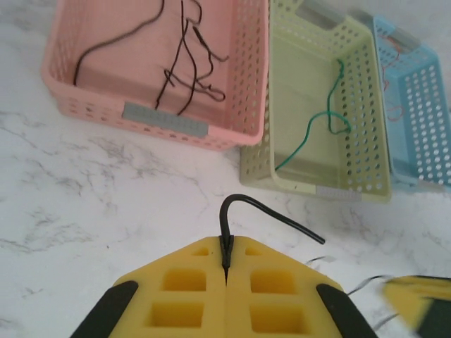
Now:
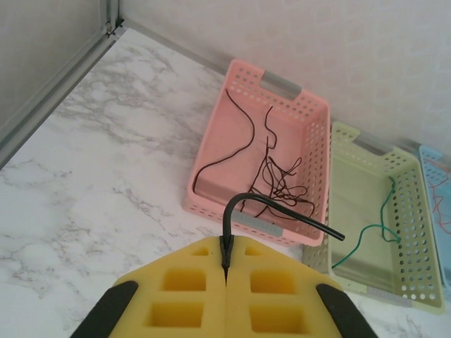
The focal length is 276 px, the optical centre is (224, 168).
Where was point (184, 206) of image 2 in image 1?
[63, 109]
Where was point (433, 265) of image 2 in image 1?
[382, 154]
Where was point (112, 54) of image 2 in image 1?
out of view
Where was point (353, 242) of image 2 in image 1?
[298, 138]
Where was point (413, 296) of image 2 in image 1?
[359, 188]
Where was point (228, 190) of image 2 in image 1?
[131, 82]
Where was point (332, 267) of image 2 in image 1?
[276, 170]
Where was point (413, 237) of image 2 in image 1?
[361, 126]
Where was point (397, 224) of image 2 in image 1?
[345, 114]
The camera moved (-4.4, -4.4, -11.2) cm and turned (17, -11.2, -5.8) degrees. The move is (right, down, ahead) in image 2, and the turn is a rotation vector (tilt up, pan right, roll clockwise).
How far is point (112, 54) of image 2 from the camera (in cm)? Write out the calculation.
Match in image 1: out of view, so can't triangulate
Estimated depth: about 51.6 cm
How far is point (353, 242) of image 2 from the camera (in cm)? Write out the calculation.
Match in image 1: (298, 138)
Lens distortion: small
Corrected for the turn = (298, 138) rotated by (-17, 11.2, 5.8) degrees = (361, 233)
Disparity in y = 233 - 242 = -9 px, too small to triangulate
Estimated depth: about 50.8 cm
